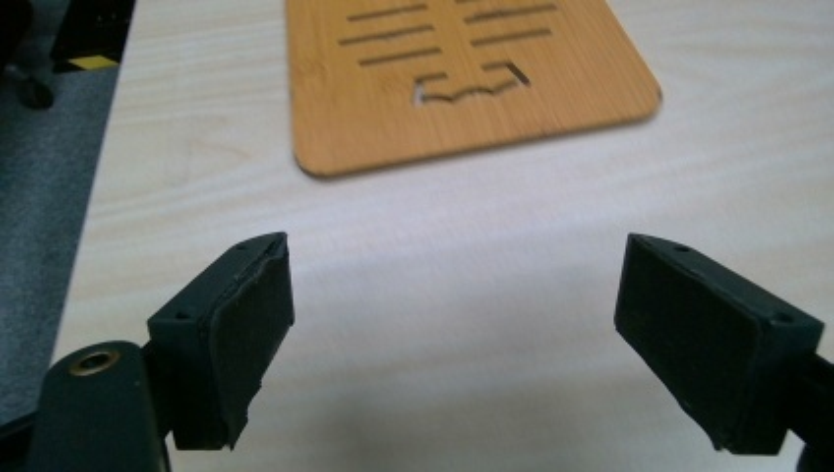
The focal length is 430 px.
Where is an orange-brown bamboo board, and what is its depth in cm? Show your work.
Location: (429, 77)
Endpoints: (292, 87), (657, 87)
Size in the image = 657 - 292 = 365 px
Actual size: about 14.8 cm
Depth = focal length * actual size / size in the image = 430 * 14.8 / 365 = 17.4 cm
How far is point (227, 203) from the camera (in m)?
0.15
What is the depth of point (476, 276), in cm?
13.9
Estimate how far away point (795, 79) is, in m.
0.17
